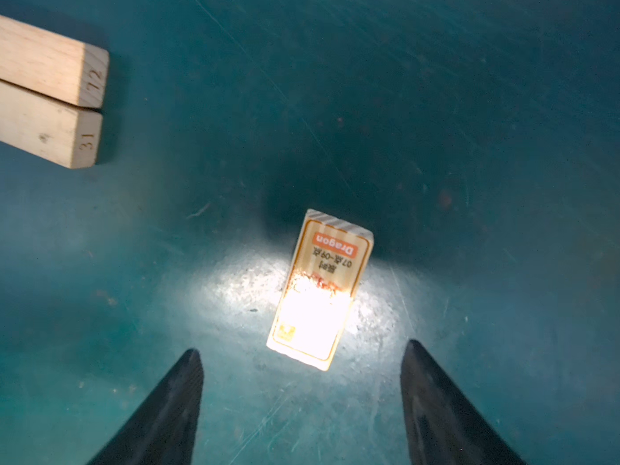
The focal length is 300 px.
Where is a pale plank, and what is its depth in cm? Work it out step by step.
Position in the image: (44, 61)
Edge pixels: (8, 80), (26, 24)
Apparent size = sqrt((26 - 8)^2 + (80 - 24)^2) = 59 px
Physical size: about 2.5 cm
Depth = focal length * physical size / apparent size = 300 * 2.5 / 59 = 12.7 cm
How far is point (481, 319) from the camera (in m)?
0.131
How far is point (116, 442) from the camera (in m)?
0.061
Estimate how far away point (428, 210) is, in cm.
12.7
